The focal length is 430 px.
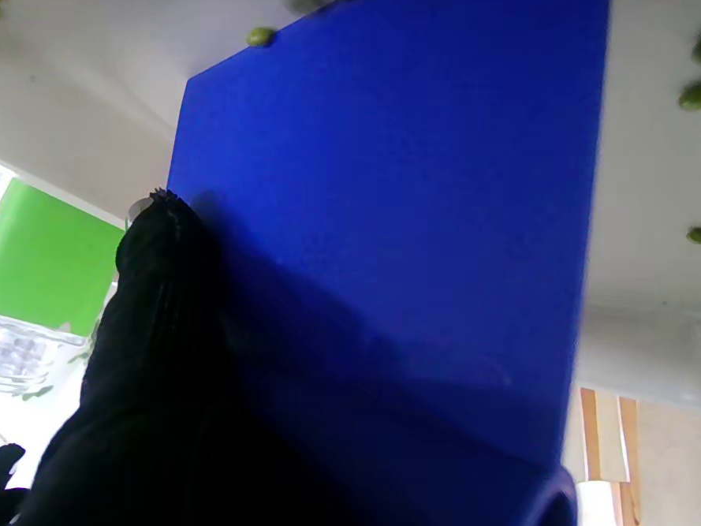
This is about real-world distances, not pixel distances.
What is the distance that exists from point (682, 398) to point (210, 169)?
231 millimetres

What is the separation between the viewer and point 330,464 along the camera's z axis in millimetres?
61

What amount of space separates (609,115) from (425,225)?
0.068 m

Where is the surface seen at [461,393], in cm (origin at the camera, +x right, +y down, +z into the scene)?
(1.4, 1.7, 5.8)

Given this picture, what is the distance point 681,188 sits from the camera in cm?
12.7

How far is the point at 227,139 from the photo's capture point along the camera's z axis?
10.7 cm

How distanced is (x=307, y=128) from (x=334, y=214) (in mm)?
22

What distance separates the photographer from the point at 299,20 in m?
0.099

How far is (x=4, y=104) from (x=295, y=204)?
0.122 m

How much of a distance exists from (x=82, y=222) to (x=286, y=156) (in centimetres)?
16.2

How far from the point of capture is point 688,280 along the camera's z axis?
0.180m

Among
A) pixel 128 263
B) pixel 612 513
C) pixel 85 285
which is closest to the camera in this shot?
pixel 128 263

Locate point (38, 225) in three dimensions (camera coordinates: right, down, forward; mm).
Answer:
(-147, -18, 184)

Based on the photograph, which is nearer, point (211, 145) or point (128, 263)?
point (128, 263)

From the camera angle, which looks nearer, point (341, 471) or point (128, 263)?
point (341, 471)

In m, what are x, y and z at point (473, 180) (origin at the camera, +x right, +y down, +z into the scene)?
(0.017, -0.012, 0.064)

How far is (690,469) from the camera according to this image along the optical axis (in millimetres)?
376

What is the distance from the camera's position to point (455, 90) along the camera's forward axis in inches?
2.72

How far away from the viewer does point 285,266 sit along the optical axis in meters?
0.084

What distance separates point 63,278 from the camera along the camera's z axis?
194mm

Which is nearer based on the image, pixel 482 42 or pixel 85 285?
pixel 482 42

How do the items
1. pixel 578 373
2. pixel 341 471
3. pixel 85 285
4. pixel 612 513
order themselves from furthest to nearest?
pixel 612 513 > pixel 578 373 > pixel 85 285 > pixel 341 471

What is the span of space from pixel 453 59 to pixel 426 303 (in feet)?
0.125
